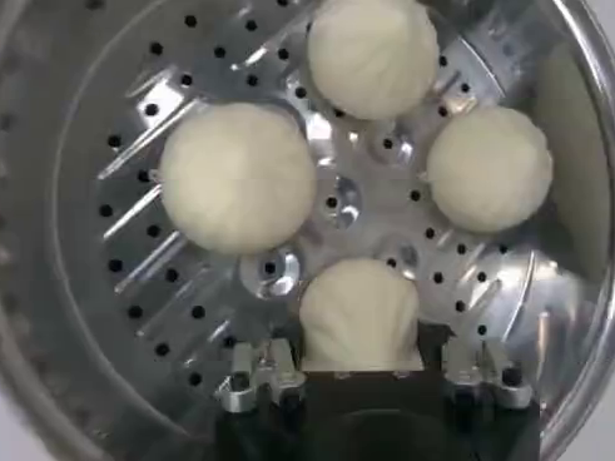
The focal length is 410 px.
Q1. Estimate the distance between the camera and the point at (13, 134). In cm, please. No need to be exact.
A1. 17 cm

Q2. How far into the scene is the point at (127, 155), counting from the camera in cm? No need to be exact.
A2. 22 cm

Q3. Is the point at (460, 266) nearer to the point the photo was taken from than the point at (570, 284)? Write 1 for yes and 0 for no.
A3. 0

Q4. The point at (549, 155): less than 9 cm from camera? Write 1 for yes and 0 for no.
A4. 0

